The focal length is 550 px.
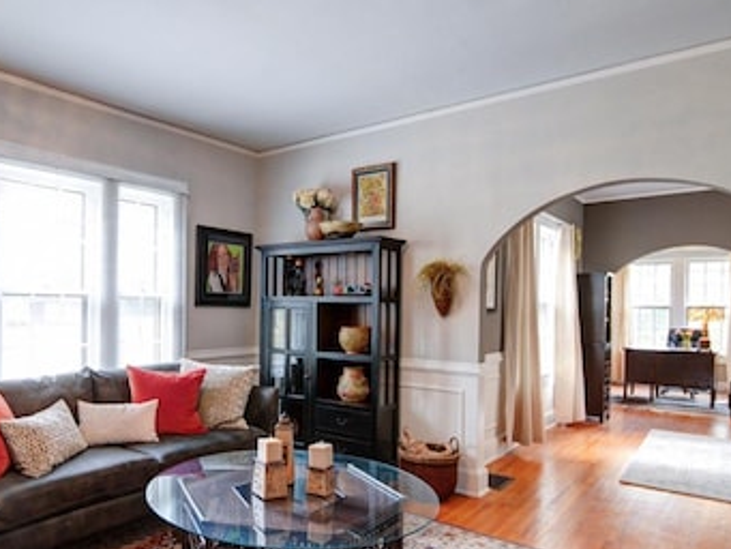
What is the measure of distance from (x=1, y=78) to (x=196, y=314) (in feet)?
7.29

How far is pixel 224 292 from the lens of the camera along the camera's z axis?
4712 mm

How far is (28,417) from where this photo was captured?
2.67 meters

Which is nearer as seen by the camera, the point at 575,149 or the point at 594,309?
the point at 575,149

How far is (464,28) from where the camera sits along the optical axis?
3155 millimetres

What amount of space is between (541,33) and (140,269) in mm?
2985

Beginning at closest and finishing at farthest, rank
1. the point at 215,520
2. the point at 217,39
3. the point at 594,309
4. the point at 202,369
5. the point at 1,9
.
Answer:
the point at 215,520 → the point at 1,9 → the point at 217,39 → the point at 202,369 → the point at 594,309

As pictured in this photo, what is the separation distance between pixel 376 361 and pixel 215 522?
2245 millimetres

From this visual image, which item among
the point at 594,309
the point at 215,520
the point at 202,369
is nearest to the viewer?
the point at 215,520

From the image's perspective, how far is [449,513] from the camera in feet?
12.1

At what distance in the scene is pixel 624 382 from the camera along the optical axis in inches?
357

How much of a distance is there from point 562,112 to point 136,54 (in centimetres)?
268

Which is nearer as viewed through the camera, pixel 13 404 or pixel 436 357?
pixel 13 404

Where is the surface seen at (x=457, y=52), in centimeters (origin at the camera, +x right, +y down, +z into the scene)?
(46, -125, 344)

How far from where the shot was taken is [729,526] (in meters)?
3.84

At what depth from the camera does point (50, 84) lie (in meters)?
3.38

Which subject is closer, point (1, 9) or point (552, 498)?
point (1, 9)

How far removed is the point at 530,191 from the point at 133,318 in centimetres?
293

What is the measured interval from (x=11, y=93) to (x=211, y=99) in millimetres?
1308

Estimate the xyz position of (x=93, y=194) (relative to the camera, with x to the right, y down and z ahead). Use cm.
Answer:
(-197, -58, 370)

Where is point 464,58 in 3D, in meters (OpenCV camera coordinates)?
(0.51, -1.24, 3.53)

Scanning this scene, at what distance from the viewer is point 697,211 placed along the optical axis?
7.80 metres

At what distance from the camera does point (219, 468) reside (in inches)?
101
